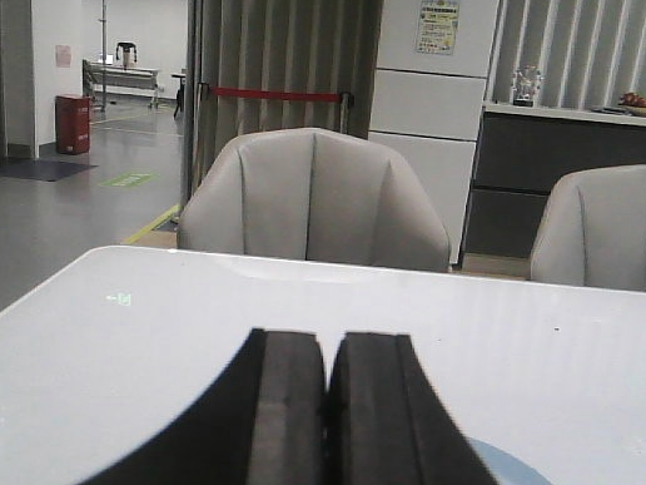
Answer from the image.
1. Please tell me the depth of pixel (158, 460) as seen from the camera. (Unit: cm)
about 7.6 centimeters
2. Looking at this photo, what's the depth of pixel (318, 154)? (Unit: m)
about 1.223 meters
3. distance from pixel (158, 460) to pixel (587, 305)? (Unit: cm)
about 85.5 centimeters
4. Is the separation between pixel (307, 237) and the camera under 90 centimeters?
no
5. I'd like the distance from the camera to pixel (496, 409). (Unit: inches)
about 21.4 inches
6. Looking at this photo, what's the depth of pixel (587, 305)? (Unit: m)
about 0.839 meters
